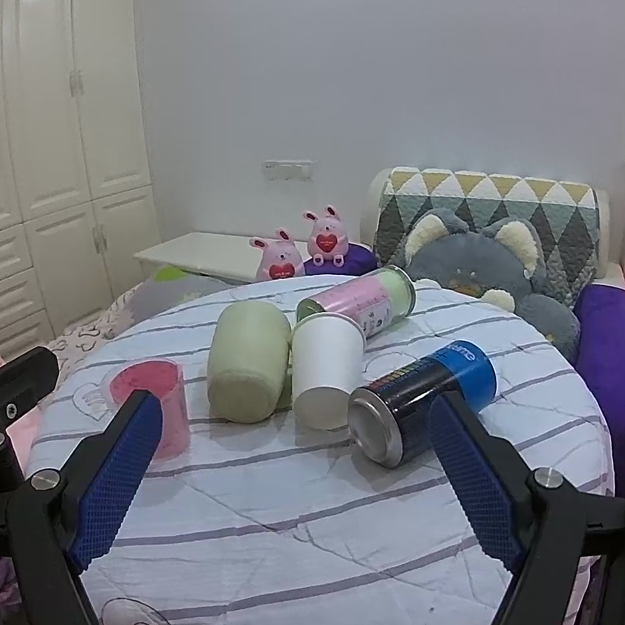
**Question:** If you widened the canvas to add room next to the pink cup at pixel (162, 378) on the side away from the white paper cup at pixel (328, 343), which edge would you extend, right or left?
**Answer:** left

**Question:** Which half of the photo could be discarded by mistake without losing the pink cup at pixel (162, 378), right or left?
**Answer:** right

